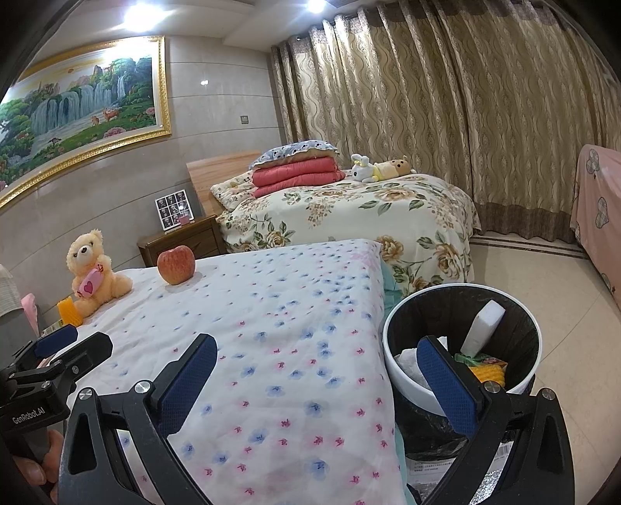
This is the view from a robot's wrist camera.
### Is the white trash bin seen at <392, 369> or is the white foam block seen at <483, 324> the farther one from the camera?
the white foam block

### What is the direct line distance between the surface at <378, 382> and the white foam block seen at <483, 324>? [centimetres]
17 cm

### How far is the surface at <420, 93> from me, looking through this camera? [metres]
1.41 m

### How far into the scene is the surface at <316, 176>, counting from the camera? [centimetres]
141 cm

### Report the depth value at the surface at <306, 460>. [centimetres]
12 cm

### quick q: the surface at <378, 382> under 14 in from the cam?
yes

